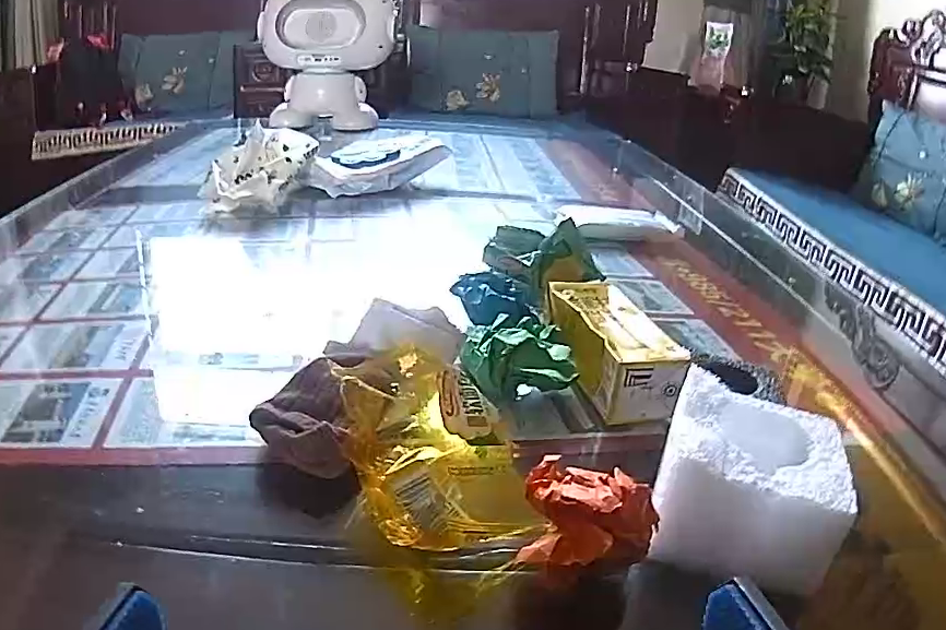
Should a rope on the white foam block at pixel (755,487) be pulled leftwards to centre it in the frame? yes
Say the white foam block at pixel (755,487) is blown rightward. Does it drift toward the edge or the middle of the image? the edge
